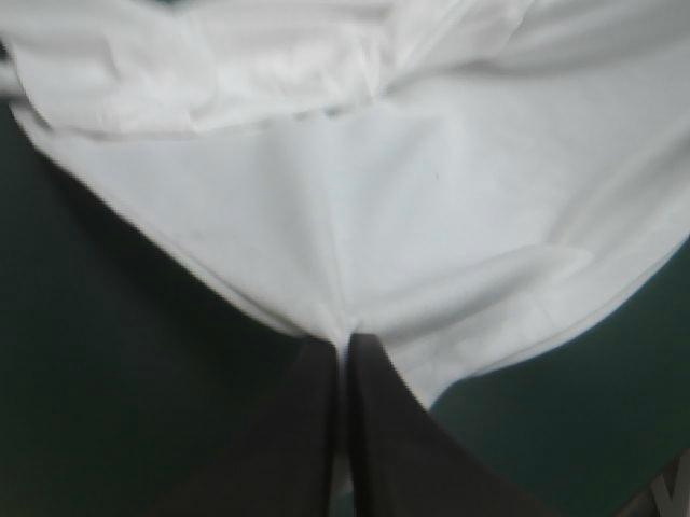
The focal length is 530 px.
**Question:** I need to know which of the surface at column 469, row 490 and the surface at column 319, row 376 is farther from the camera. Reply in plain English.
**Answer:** The surface at column 319, row 376 is more distant.

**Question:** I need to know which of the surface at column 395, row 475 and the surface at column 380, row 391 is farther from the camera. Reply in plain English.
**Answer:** The surface at column 380, row 391 is more distant.

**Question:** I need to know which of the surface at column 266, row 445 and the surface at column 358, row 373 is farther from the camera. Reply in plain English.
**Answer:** The surface at column 358, row 373 is more distant.

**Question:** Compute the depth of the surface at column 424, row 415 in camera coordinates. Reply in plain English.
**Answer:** Around 83 mm.

